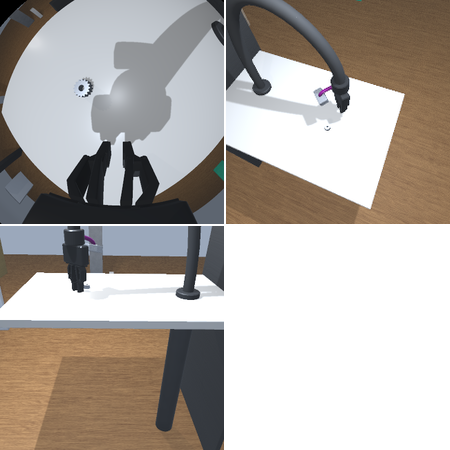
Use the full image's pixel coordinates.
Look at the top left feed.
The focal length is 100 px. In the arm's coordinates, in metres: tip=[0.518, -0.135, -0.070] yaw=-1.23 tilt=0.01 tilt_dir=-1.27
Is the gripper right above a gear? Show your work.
Gear: pixel (80, 87)
Where the gripper would land: (117, 142)
Gap right in the image: about -0.054 m
Gap up in the image: about 0.092 m
Image right, in the arm's axes = (cos(yaw), sin(yaw)) = (cos(-1.23), sin(-1.23)) = (0.334, -0.942)
Image up, in the arm's axes = (-sin(yaw), cos(yaw)) = (0.942, 0.334)
Move = gap right * image right + gap up * image up = -0.054 * (0.334, -0.942) + 0.092 * (0.942, 0.334) = (0.069, 0.082) m
New position = tip + move = (0.518, -0.135) + (0.069, 0.082) = (0.587, -0.053) m
Distance to move = sqrt(0.069^2 + 0.082^2) = 0.107 m
Lined up (within 0.02 m)? 0.107 >= 0.02, so no
